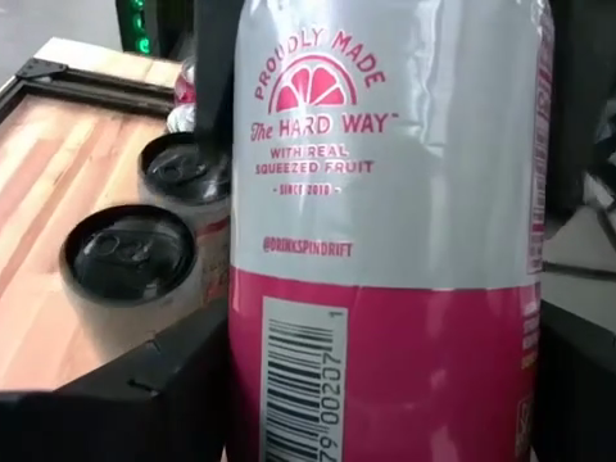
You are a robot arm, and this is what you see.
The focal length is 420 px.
Prompt: Find the distance between the spot at pixel <245, 239> and the camera.
Response: 3.1 inches

Prompt: Along the optical axis, what's the offset from the spot at pixel <256, 127> to the spot at pixel <611, 171>?
Response: 82.3 inches

Prompt: How far is the spot at pixel <350, 389> located from the spot at pixel <611, 171>?
Response: 106.3 inches

